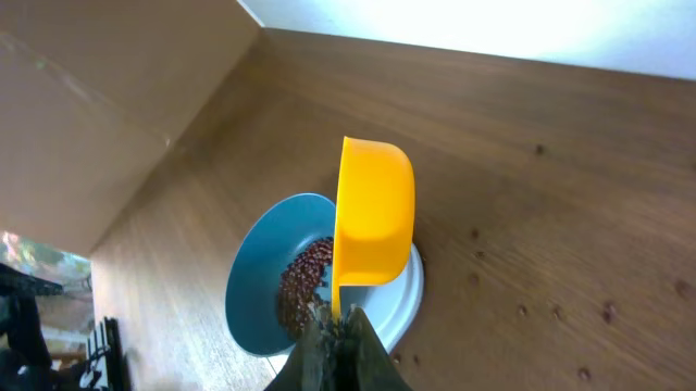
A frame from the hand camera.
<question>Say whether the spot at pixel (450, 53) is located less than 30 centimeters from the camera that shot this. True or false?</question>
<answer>false</answer>
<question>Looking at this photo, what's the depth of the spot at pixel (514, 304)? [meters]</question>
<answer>0.310 meters</answer>
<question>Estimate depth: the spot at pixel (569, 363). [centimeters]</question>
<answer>27.0 centimeters</answer>
